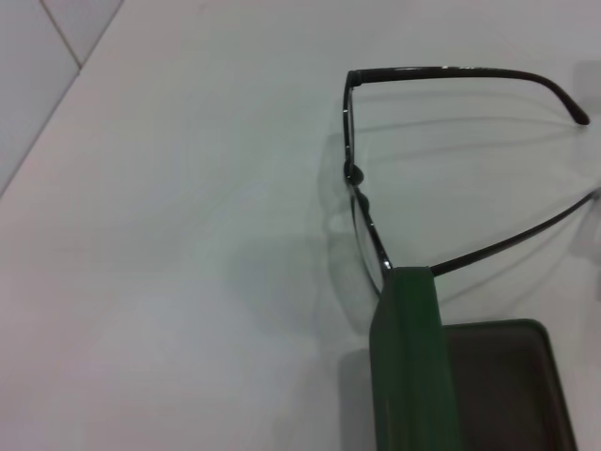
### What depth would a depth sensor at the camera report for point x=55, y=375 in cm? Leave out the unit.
30.9

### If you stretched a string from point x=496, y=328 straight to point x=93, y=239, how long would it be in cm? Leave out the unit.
24.0

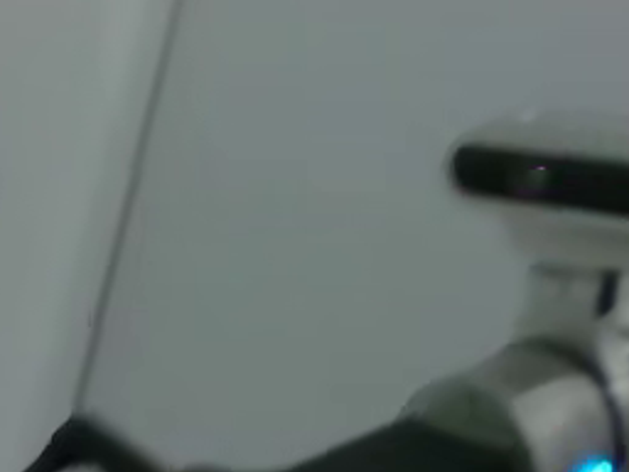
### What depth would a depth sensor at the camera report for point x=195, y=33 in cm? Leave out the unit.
93.6

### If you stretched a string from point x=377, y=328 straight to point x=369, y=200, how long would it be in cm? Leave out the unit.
7.7

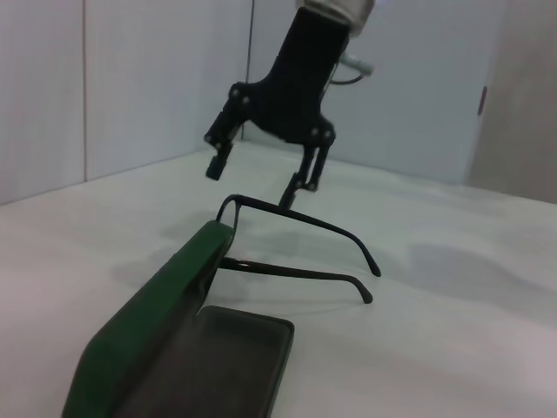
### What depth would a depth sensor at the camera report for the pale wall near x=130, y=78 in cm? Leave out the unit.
64.2

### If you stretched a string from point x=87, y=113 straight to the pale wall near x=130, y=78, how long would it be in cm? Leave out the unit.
7.9

